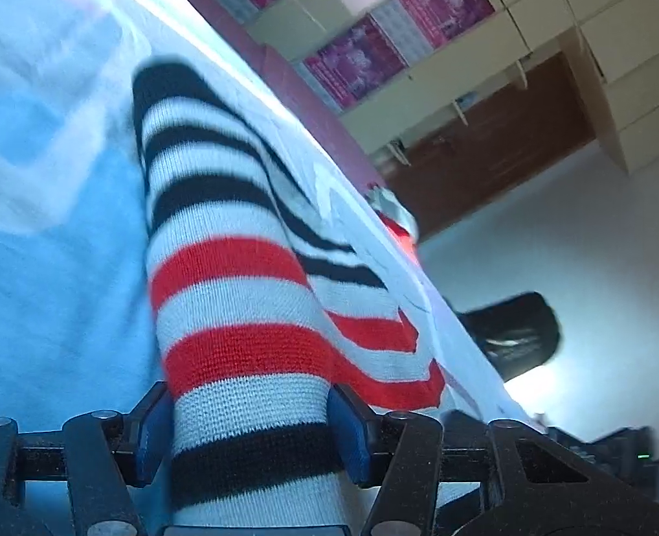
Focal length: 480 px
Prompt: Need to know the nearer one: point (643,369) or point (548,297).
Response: Point (643,369) sits closer.

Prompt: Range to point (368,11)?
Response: Close to 236 cm.

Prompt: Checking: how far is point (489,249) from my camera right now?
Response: Approximately 374 cm.

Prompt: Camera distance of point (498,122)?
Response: It's 341 cm away.

